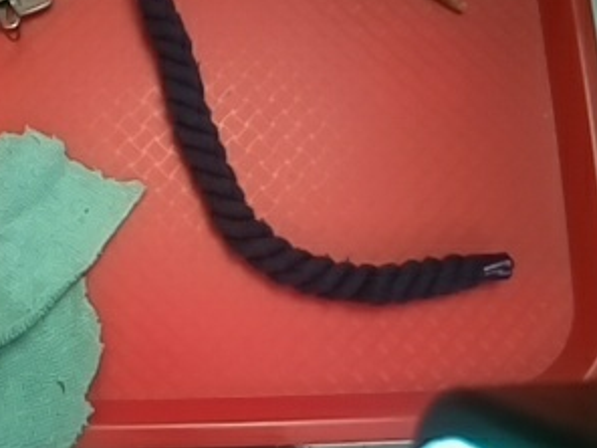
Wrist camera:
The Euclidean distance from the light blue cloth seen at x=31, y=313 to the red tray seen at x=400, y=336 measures 15.7 centimeters.
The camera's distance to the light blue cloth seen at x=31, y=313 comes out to 26.1 centimeters.
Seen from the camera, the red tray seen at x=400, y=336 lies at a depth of 29.8 centimeters.
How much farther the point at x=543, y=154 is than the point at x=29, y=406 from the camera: 6.6 centimeters.
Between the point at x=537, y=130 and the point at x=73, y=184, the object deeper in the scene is the point at x=537, y=130.
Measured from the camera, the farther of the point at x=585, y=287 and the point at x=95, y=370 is the point at x=585, y=287.
